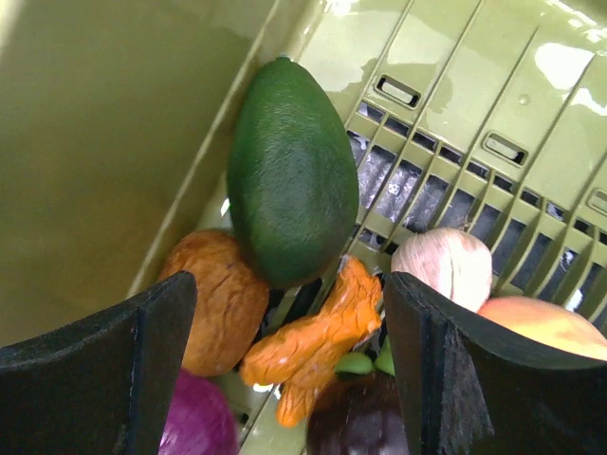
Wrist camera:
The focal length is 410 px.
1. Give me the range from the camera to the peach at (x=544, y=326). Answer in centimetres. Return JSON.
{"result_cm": 17.2}
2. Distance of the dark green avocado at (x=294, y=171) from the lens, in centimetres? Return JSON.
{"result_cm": 16.2}
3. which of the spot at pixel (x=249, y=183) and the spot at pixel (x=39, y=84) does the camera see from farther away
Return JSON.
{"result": "spot at pixel (x=249, y=183)"}
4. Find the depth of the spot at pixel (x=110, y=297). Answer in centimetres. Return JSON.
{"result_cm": 16.5}
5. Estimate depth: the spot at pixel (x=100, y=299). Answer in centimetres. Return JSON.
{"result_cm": 15.6}
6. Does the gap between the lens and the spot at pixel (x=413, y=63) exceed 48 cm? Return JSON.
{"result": false}
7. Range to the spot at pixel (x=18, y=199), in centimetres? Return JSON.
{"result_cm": 9.2}
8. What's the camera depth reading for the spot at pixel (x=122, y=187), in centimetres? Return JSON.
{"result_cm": 13.4}
